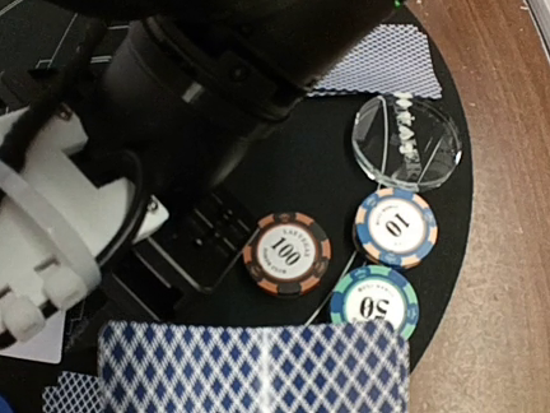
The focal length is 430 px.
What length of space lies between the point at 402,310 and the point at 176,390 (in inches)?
5.57

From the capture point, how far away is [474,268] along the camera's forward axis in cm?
19.8

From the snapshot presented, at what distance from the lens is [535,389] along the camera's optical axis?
0.169 m

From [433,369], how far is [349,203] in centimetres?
9.0

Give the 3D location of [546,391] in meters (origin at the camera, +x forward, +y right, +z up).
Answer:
(0.168, 0.135, -0.087)

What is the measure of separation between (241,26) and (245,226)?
0.087m

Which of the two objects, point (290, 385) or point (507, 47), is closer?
point (290, 385)

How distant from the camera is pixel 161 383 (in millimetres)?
58

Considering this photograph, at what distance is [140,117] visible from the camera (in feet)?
0.374

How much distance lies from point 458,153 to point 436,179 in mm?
24

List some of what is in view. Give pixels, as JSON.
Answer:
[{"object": "clear disc", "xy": [408, 139]}]

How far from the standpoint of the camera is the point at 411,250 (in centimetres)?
19.2

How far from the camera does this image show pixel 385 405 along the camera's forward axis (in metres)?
0.063

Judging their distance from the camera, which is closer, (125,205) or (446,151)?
(125,205)

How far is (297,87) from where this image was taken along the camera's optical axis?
0.387 ft

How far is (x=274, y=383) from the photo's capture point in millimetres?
61

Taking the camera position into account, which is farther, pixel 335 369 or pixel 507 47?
pixel 507 47

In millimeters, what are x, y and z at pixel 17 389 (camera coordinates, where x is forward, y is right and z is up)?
(179, -133, -91)
